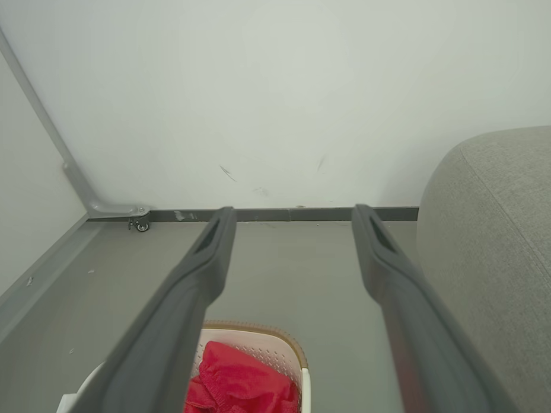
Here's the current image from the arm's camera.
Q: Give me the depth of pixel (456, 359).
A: 0.058 m
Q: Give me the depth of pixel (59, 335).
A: 0.693 m
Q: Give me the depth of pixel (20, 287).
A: 0.746 m
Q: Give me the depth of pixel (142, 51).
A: 0.699 m
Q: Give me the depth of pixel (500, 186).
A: 0.344 m
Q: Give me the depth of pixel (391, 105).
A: 0.646 m
